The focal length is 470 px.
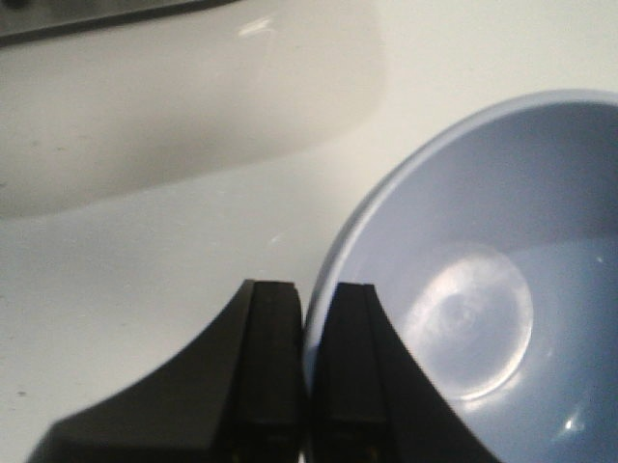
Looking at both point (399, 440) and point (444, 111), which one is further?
point (444, 111)

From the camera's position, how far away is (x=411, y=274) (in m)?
0.148

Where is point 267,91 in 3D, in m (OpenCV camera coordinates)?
(-0.025, -0.072, 0.285)

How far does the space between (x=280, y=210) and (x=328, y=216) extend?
29 millimetres

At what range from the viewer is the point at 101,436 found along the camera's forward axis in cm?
6.1

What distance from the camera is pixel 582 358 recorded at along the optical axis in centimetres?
15.7

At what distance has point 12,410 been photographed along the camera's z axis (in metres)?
0.245

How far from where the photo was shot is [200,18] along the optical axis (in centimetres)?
28.4

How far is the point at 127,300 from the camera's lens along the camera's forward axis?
0.260 m

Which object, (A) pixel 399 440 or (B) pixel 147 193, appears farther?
(B) pixel 147 193

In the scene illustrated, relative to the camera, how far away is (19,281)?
252mm

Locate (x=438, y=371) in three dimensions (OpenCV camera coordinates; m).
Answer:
(0.042, 0.052, 0.154)

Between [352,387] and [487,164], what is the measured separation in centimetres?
8.0

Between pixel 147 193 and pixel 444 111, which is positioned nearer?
pixel 147 193

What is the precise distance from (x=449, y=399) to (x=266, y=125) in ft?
0.604

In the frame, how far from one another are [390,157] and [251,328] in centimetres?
21.5

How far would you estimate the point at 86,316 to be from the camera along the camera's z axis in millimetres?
256

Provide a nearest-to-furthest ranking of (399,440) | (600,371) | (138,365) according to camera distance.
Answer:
1. (399,440)
2. (600,371)
3. (138,365)

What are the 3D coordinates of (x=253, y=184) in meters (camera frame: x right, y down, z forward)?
(-0.033, -0.015, 0.277)

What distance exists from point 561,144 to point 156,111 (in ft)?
0.706

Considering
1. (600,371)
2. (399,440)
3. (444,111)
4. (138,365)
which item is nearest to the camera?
(399,440)

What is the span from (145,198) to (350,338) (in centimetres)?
20.3

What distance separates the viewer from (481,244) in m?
0.154
